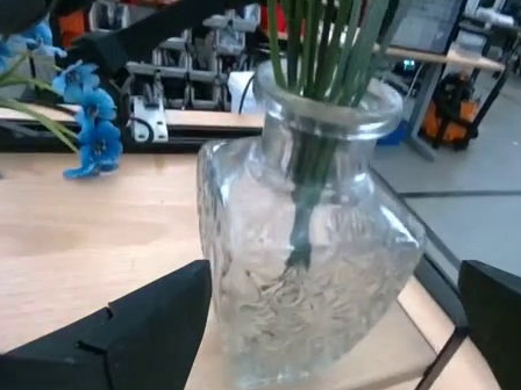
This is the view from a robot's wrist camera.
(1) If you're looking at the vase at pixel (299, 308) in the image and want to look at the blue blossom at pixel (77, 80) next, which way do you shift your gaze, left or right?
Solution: Left
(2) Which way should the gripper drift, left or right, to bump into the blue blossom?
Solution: Left
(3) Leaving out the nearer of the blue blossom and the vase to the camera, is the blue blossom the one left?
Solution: Yes
